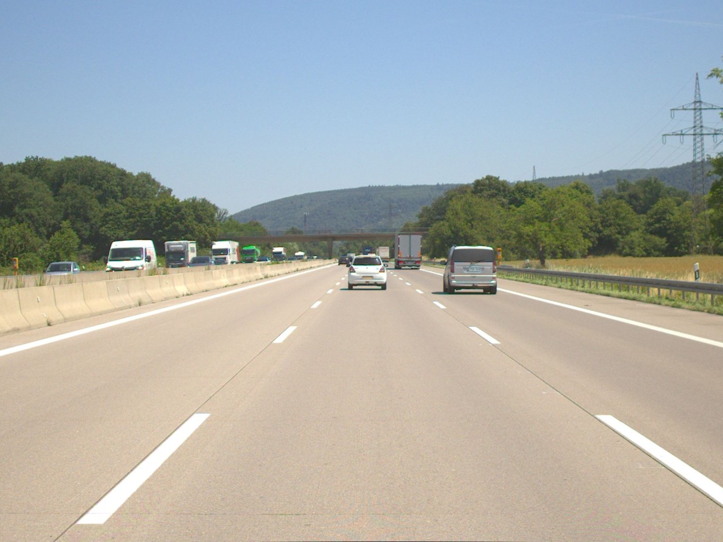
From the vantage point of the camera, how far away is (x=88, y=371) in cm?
1969

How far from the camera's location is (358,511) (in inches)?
365

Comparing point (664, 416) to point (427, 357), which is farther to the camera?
point (427, 357)

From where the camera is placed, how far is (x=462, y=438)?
1277 centimetres

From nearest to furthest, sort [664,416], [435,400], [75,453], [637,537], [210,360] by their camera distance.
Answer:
1. [637,537]
2. [75,453]
3. [664,416]
4. [435,400]
5. [210,360]

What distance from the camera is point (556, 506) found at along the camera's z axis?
367 inches

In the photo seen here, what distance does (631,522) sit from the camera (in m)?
8.85

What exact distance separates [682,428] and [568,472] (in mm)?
3087

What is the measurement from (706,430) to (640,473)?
2.93 meters

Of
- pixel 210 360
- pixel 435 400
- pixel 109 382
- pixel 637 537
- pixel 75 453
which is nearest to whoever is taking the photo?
pixel 637 537

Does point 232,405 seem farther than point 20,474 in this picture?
Yes

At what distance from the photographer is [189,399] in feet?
52.5

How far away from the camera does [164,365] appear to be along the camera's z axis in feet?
68.6

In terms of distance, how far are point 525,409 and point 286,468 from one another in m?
4.75

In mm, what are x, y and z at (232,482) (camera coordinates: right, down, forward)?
(-858, 1398, 10303)

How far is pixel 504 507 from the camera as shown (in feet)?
30.7

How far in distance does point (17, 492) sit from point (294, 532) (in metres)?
2.27

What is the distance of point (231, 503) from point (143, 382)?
357 inches

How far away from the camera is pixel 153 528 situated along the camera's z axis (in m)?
8.69

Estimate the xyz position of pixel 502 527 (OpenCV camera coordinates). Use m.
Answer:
(0.79, 1.43, 8.67)

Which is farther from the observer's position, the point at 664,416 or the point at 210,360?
the point at 210,360

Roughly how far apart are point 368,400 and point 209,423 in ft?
8.64

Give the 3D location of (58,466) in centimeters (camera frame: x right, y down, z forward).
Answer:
(-215, 138, 1107)
